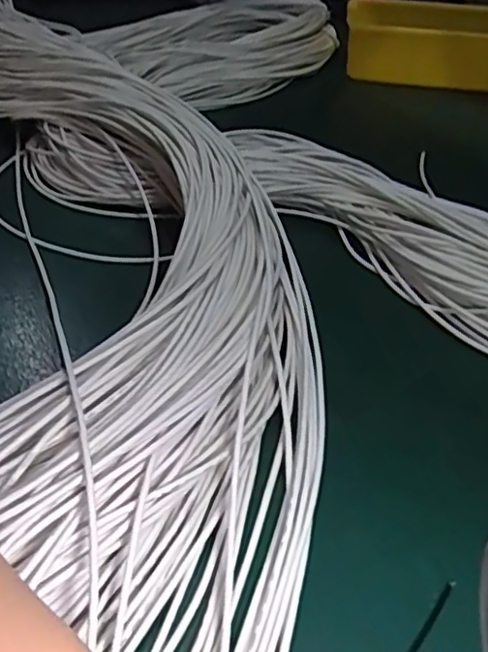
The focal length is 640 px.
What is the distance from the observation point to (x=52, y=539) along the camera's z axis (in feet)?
0.809

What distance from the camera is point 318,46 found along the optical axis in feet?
2.621

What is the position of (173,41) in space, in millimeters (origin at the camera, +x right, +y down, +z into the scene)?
(-88, -358, 796)

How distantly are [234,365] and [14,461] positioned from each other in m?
0.114

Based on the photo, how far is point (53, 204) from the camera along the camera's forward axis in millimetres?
511

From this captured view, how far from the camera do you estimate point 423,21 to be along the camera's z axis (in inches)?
30.15

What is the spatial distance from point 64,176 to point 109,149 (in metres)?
0.045

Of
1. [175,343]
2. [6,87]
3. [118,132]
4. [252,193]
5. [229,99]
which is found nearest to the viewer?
[175,343]

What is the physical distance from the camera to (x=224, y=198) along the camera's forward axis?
1.324 ft

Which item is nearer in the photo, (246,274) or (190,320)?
(190,320)

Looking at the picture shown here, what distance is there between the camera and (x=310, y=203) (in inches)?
19.85

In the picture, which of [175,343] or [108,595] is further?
[175,343]

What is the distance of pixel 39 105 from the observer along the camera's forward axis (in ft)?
1.768

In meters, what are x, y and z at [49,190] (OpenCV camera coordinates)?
(-0.160, -0.111, 0.518)

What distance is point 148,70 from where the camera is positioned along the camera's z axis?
68.4 cm

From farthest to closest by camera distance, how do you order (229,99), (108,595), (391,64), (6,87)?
(391,64) > (229,99) > (6,87) > (108,595)

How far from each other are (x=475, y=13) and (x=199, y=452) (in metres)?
0.725

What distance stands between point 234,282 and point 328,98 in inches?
20.47

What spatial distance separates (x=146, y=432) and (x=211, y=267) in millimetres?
112

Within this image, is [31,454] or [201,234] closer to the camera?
[31,454]

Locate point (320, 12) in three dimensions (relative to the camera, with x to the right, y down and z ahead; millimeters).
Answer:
(94, -391, 797)

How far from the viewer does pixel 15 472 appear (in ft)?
0.878

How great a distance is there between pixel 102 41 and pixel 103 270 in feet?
1.531
